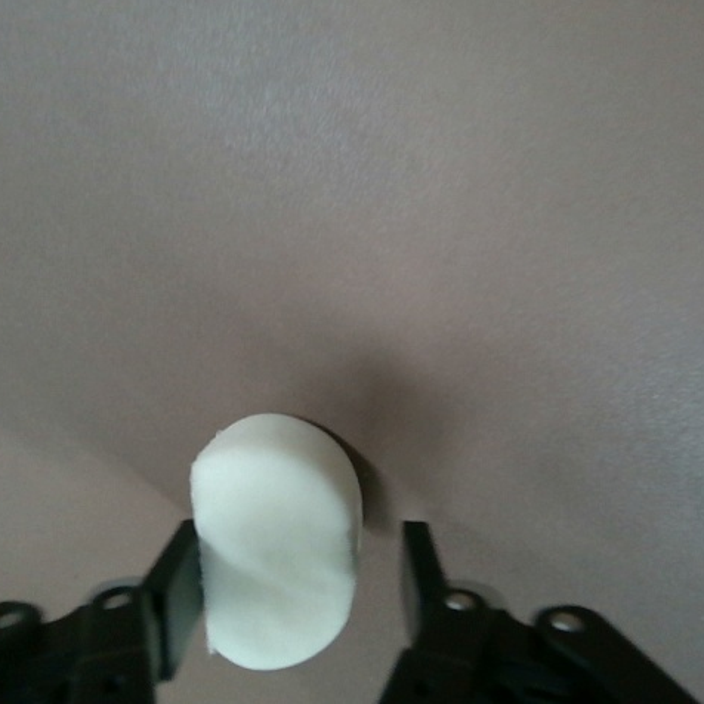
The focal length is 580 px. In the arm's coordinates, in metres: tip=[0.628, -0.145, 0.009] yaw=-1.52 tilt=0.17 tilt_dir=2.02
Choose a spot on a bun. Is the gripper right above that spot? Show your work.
Bun: pixel (278, 542)
Going straight down, the gripper lands at: (302, 572)
Offset right in the picture ≈ -0.001 m
Offset up in the picture ≈ 0.020 m
Picture right, in the arm's axes = (cos(yaw), sin(yaw)) = (cos(-1.52), sin(-1.52)) = (0.051, -0.999)
Picture up, in the arm's axes = (-sin(yaw), cos(yaw)) = (0.999, 0.051)
Move = offset right × picture right + offset up × picture up = -0.001 × (0.051, -0.999) + 0.020 × (0.999, 0.051) = (0.020, 0.002) m
Target = tip + move = (0.628, -0.145) + (0.020, 0.002) = (0.648, -0.143) m
Length of the move = √(0.020² + 0.002²) = 0.02010 m
Lined up (within 0.02 m)? 0.02010 ≥ 0.02, so no
